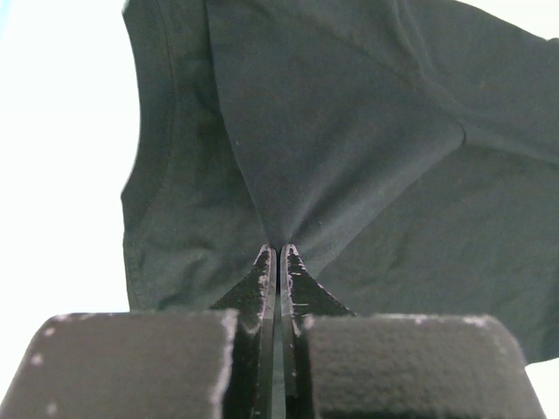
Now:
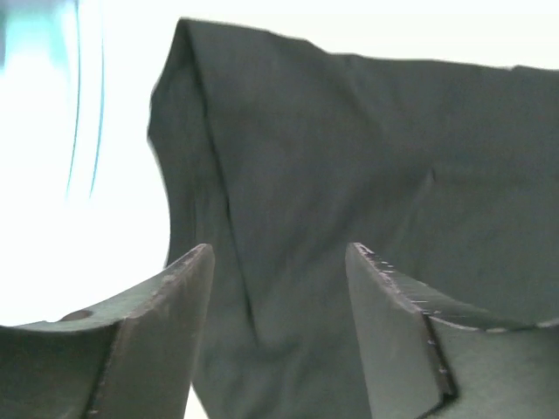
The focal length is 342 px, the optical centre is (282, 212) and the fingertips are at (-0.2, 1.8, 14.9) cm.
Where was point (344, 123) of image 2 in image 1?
[371, 55]
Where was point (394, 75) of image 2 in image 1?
[433, 9]
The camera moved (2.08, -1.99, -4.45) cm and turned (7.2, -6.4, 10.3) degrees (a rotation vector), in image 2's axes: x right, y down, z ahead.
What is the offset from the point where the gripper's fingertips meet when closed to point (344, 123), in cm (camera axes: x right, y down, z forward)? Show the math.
Same point in image 1: (371, 55)
Lens distortion: small
Without the rotation = (371, 55) rotated by (-7.2, 6.4, -10.3) degrees = (382, 84)
Disparity in y = 84 - 123 = -39 px
Pixels from centre = 84 - 212 = -128 px
Depth = (focal length * move down - pixels from centre * move ahead) / disparity = (342 * (-1.99) - (-128) * (-4.45)) / (-39) = (-680.58 - 569.6) / (-39) = -1250.18 / (-39) = 32.1 cm
Right of the camera = (x - centre x) * depth / focal length = (344 - 282) * 32.1 / 342 = 5.8 cm
Down from the camera = (y - centre y) * depth / focal length = (123 - 212) * 32.1 / 342 = -8.4 cm
From the fingertips = (right, down, depth) - fingertips = (5.8, -8.4, 32.1) - (-0.2, 1.8, 14.9) = (6.0, -10.2, 17.2) cm
If I closed now, would that point be between the fingertips? no
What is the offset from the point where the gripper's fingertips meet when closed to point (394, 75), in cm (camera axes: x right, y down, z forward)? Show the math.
Same point in image 1: (433, 9)
Lens distortion: small
Without the rotation = (433, 9) rotated by (-7.2, 6.4, -10.3) degrees = (433, 29)
Disparity in y = 29 - 75 = -46 px
Pixels from centre = 29 - 212 = -183 px
Depth = (focal length * move down - pixels from centre * move ahead) / disparity = (342 * (-1.99) - (-183) * (-4.45)) / (-46) = (-680.58 - 814.35) / (-46) = -1494.93 / (-46) = 32.5 cm
Right of the camera = (x - centre x) * depth / focal length = (394 - 282) * 32.5 / 342 = 10.6 cm
Down from the camera = (y - centre y) * depth / focal length = (75 - 212) * 32.5 / 342 = -13.0 cm
From the fingertips = (right, down, depth) - fingertips = (10.6, -13.0, 32.5) - (-0.2, 1.8, 14.9) = (10.8, -14.8, 17.6) cm
If I closed now, would that point be between the fingertips? no
